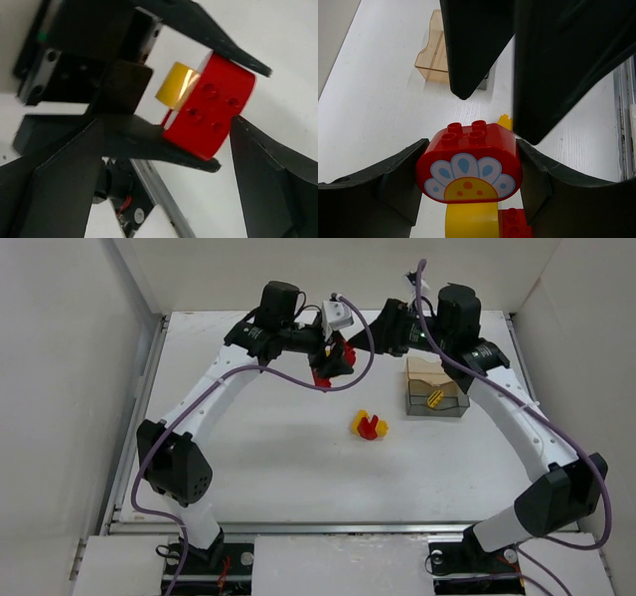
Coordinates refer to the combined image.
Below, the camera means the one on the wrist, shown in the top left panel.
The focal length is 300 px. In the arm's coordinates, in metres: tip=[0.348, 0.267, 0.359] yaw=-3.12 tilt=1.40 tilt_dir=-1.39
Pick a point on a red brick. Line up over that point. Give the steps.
Red brick: pixel (211, 104)
Spot straight below the gripper: (214, 138)
Gap right in the picture ≈ 0.005 m
Gap up in the picture ≈ 0.018 m
Picture right, in the arm's axes = (cos(yaw), sin(yaw)) = (cos(-3.12), sin(-3.12)) = (-1.000, -0.022)
Picture up, in the arm's axes = (-sin(yaw), cos(yaw)) = (0.022, -1.000)
Move = gap right * picture right + gap up * picture up = 0.005 * (-1.000, -0.022) + 0.018 * (0.022, -1.000) = (-0.005, -0.018) m
Target = tip + move = (0.348, 0.267) + (-0.005, -0.018) = (0.343, 0.249) m
Length of the move = sqrt((-0.005)^2 + (-0.018)^2) = 0.019 m
Already lined up (within 0.02 m)? 0.019 < 0.02, so yes
